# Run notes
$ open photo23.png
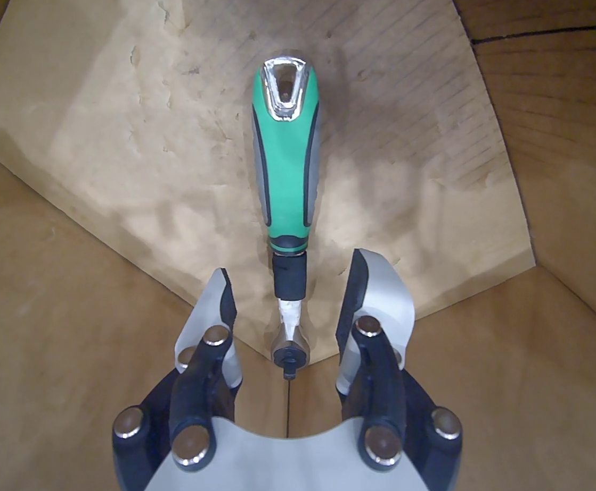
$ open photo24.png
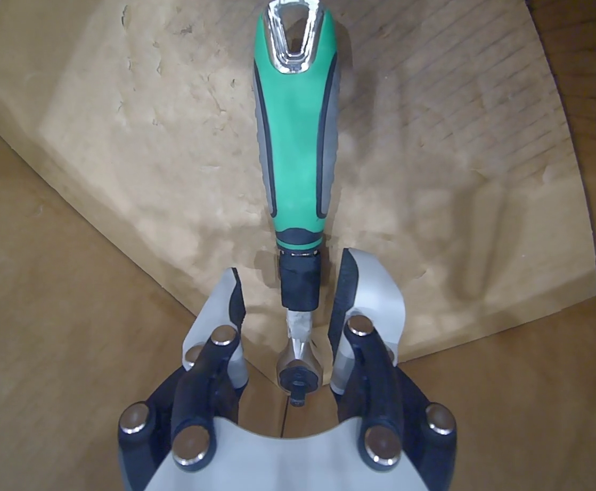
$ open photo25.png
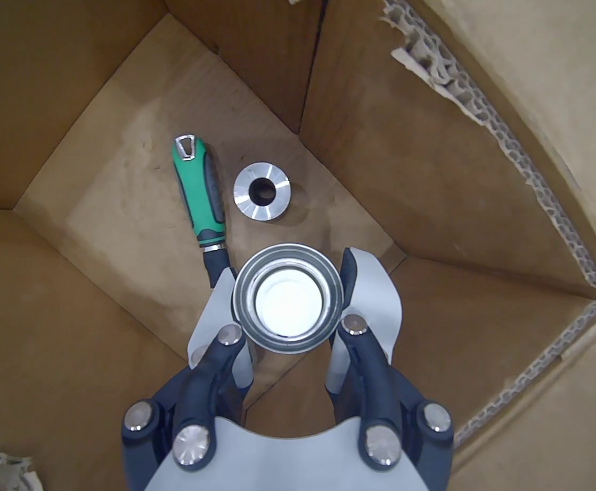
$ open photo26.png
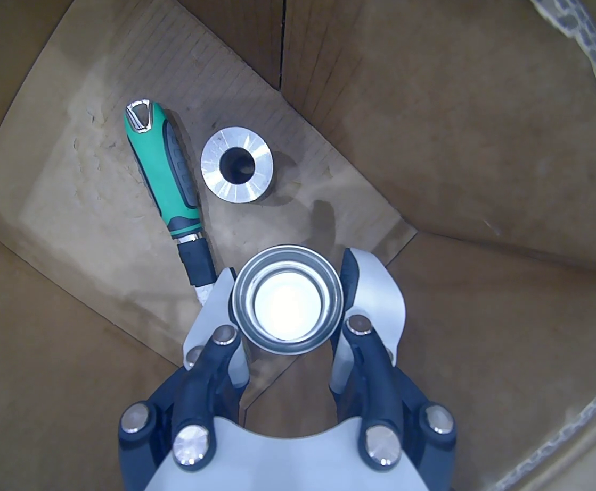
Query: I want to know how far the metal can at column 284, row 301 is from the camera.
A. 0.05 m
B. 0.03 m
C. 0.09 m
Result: C.
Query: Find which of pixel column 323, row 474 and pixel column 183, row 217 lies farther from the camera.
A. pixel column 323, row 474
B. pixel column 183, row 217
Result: B.
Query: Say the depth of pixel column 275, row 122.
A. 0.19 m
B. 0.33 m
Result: A.
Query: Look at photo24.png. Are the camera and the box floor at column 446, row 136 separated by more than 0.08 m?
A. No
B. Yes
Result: B.
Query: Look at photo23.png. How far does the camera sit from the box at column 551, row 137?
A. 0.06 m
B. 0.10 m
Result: B.
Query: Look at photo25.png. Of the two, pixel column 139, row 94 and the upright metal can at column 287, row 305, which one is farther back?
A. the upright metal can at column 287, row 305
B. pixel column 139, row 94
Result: B.
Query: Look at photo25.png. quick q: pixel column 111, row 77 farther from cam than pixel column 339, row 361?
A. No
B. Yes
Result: B.
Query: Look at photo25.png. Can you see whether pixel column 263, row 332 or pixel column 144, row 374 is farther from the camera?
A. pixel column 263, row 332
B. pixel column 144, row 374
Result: B.
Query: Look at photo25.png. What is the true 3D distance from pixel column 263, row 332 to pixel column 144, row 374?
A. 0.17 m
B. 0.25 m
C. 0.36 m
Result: A.
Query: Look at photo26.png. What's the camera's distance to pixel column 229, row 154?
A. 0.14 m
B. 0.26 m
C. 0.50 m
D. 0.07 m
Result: A.
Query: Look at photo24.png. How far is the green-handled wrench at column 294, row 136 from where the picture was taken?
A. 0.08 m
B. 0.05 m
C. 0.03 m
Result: A.
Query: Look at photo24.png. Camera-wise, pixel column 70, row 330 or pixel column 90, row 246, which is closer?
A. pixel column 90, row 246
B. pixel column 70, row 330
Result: B.
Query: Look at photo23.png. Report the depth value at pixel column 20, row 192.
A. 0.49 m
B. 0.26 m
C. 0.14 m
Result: C.
